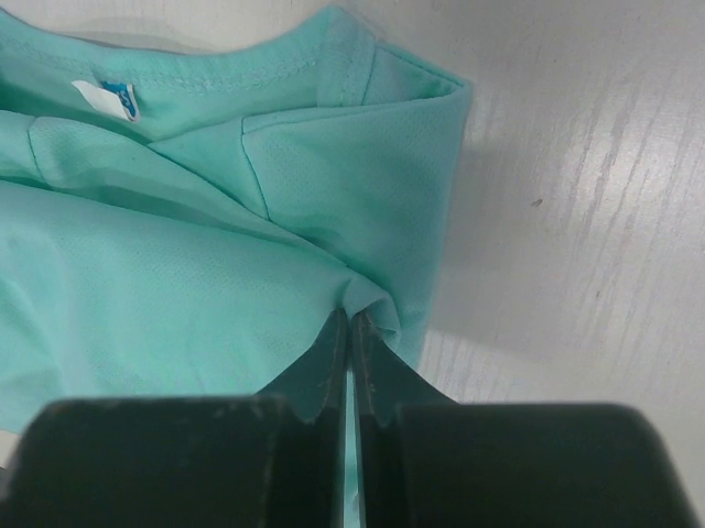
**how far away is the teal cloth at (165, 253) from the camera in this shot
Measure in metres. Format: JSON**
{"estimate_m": 0.153}

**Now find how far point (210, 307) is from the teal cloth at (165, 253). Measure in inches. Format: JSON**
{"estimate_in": 1.0}

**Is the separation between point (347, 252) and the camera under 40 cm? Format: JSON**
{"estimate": true}

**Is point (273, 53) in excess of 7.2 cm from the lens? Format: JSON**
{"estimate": true}

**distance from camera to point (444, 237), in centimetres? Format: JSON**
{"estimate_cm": 14.7}

